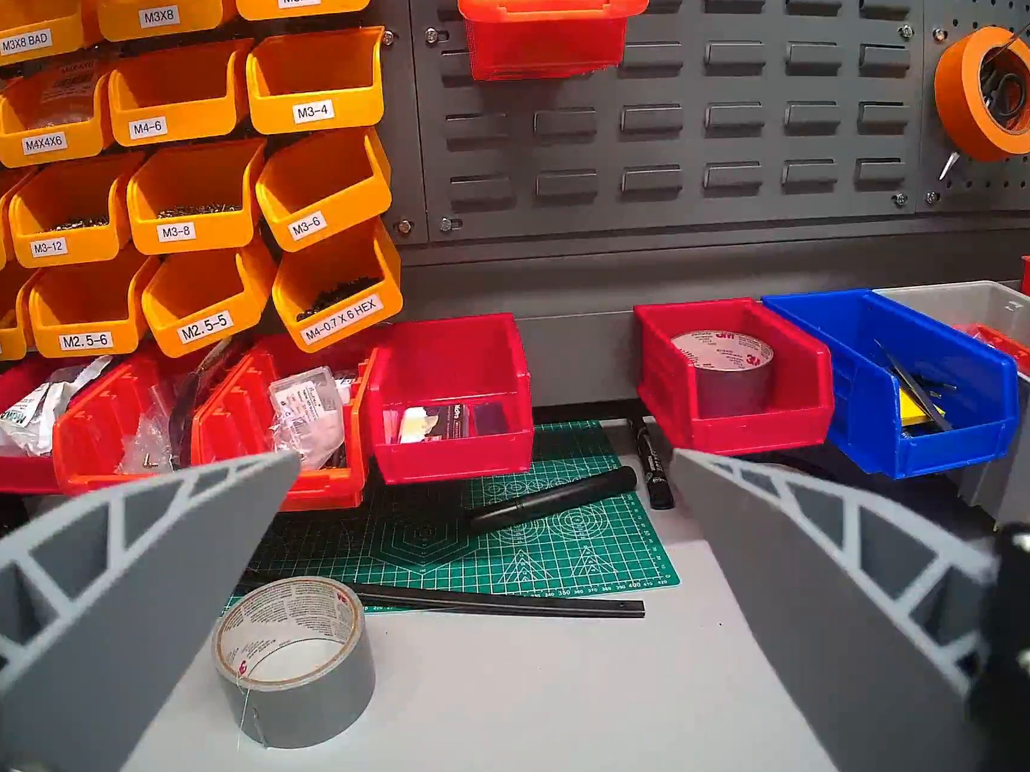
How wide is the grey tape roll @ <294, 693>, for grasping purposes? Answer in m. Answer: 0.078 m.
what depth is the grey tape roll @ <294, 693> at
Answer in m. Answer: 0.276 m.
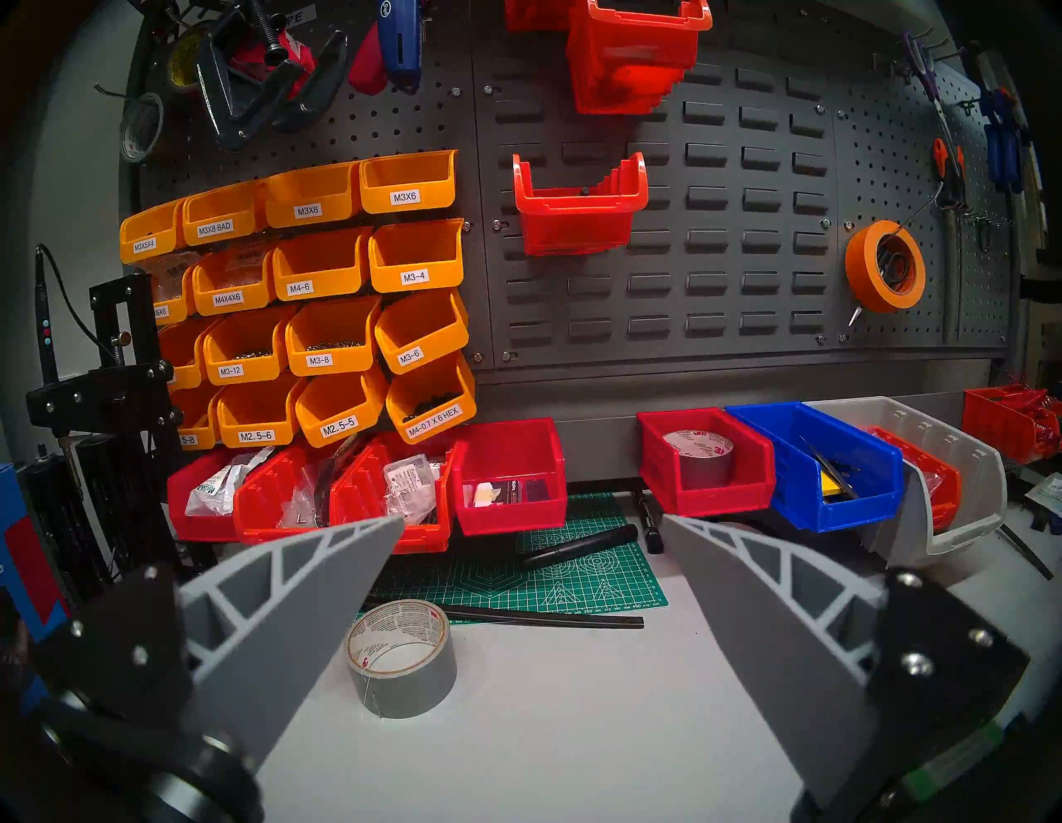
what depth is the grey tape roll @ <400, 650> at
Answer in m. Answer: 0.345 m.
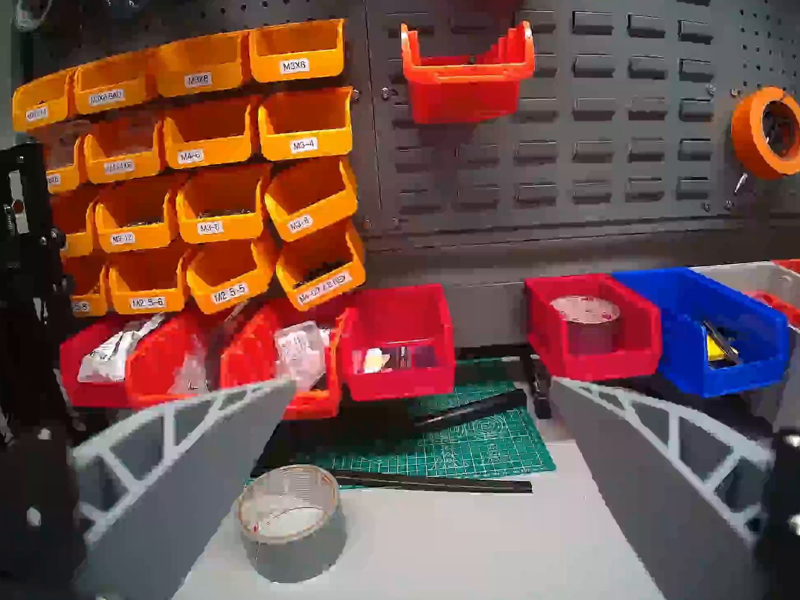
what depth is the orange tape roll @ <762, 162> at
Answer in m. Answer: 0.435 m.
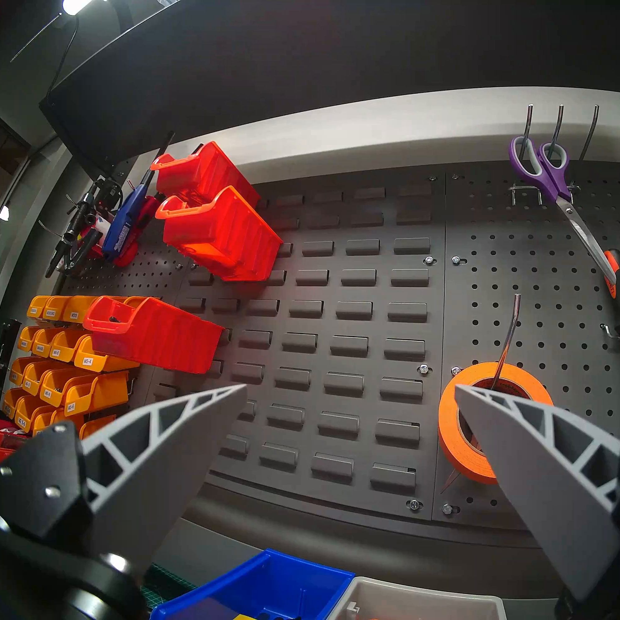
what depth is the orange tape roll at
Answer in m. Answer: 0.296 m.
